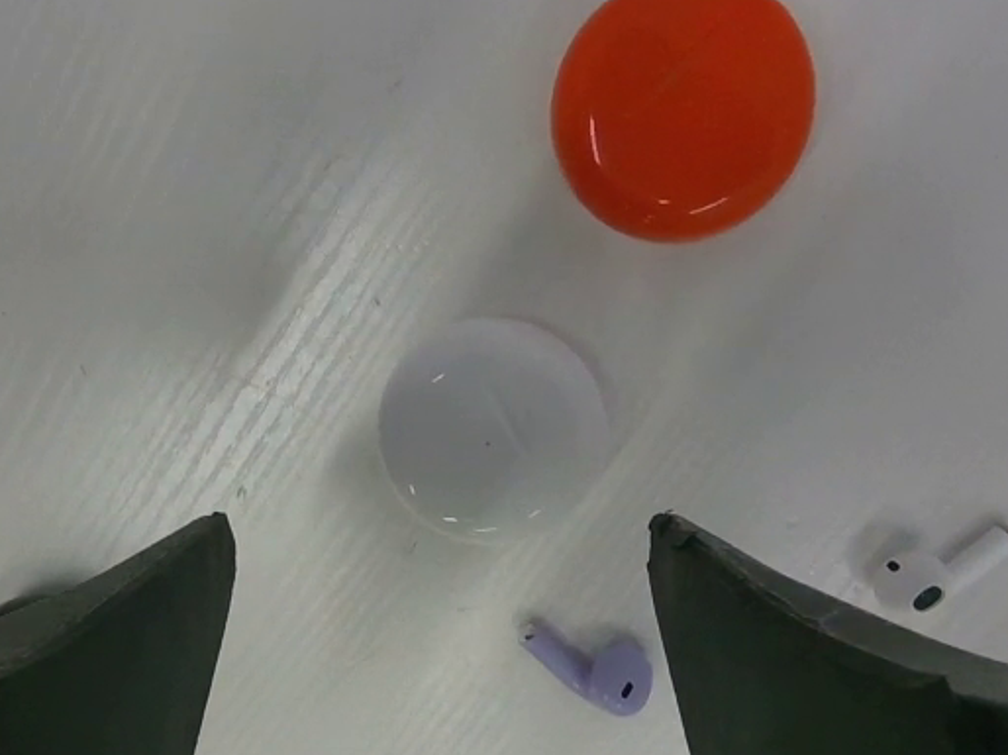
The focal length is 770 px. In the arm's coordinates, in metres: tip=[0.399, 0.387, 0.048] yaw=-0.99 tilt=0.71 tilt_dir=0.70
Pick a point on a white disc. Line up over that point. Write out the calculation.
White disc: pixel (495, 422)
Going straight down, the gripper lands at: (453, 490)
Offset right in the picture ≈ 0.010 m
Offset up in the picture ≈ 0.016 m
Picture right, in the arm's axes = (cos(yaw), sin(yaw)) = (cos(-0.99), sin(-0.99)) = (0.549, -0.836)
Picture up, in the arm's axes = (-sin(yaw), cos(yaw)) = (0.836, 0.549)
Move = offset right × picture right + offset up × picture up = 0.010 × (0.549, -0.836) + 0.016 × (0.836, 0.549) = (0.019, 0.000) m
Target = tip + move = (0.399, 0.387) + (0.019, 0.000) = (0.418, 0.387) m
Length of the move = √(0.019² + 0.000²) = 0.019 m
Already lined up (within 0.02 m)? 0.019 < 0.02, so yes
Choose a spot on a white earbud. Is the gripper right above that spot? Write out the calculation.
White earbud: pixel (916, 579)
Going straight down, the gripper lands at: (453, 490)
Offset right in the picture ≈ 0.103 m
Offset up in the picture ≈ -0.016 m
Picture right, in the arm's axes = (cos(yaw), sin(yaw)) = (cos(-0.99), sin(-0.99)) = (0.549, -0.836)
Picture up, in the arm's axes = (-sin(yaw), cos(yaw)) = (0.836, 0.549)
Move = offset right × picture right + offset up × picture up = 0.103 × (0.549, -0.836) + (-0.016) × (0.836, 0.549) = (0.043, -0.095) m
Target = tip + move = (0.399, 0.387) + (0.043, -0.095) = (0.442, 0.292) m
Length of the move = √(0.043² + (-0.095)²) = 0.104 m
Lined up (within 0.02 m)? 0.104 ≥ 0.02, so no
